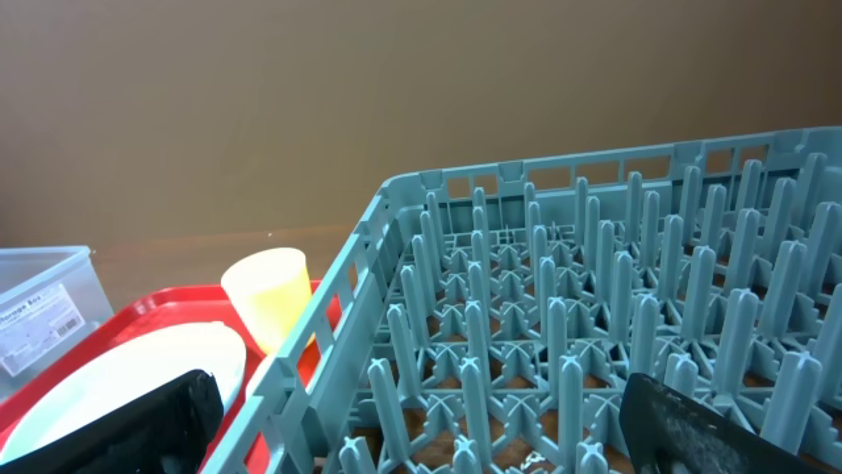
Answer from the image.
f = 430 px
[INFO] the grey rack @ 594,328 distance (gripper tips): 0.292 meters
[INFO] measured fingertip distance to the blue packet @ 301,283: Can't see any blue packet
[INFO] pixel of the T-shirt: T-shirt not found
